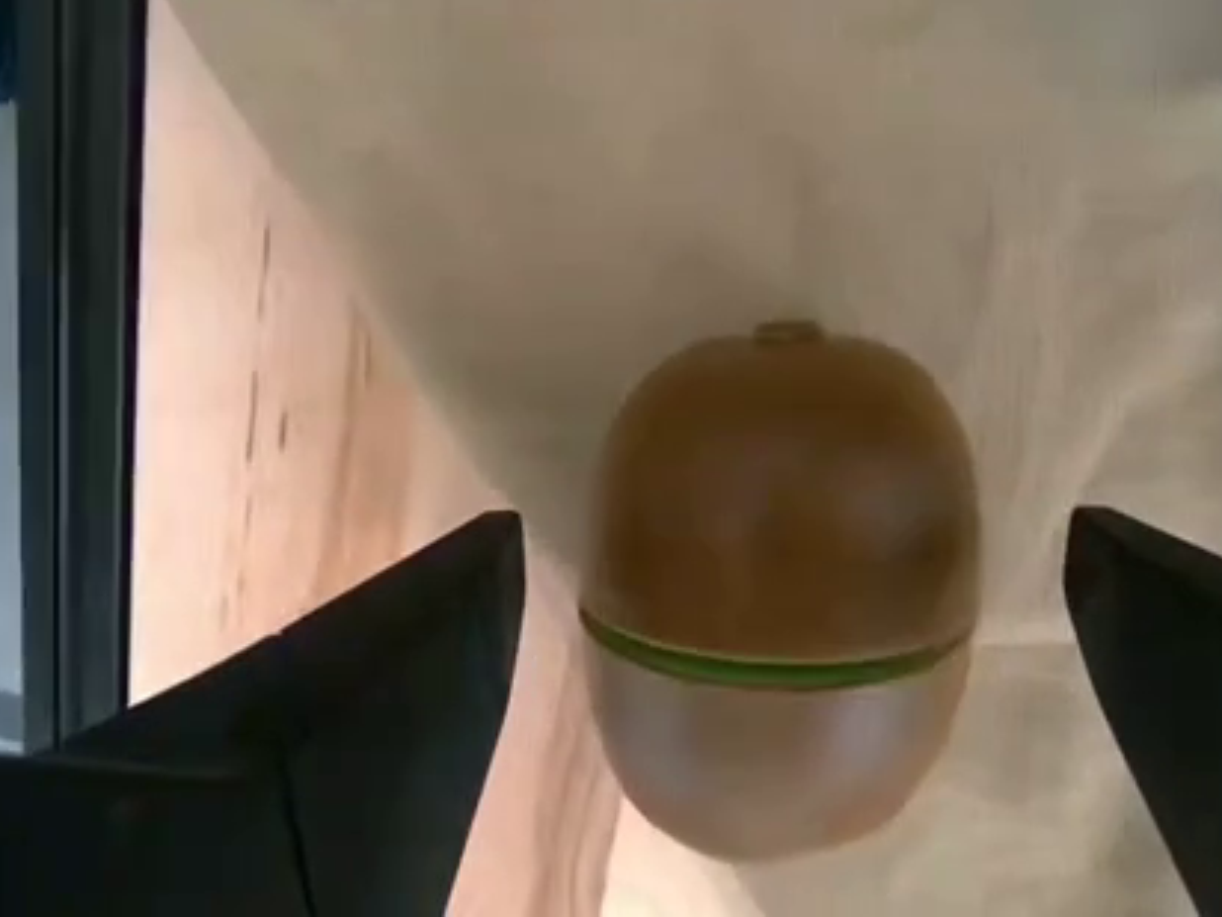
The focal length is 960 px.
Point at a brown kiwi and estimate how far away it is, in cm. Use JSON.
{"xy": [778, 603], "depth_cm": 10.6}
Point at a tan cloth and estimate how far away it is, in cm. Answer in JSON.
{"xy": [1116, 135], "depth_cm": 11.7}
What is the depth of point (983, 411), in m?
0.127
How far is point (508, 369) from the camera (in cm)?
14.6
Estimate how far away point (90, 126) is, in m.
0.150
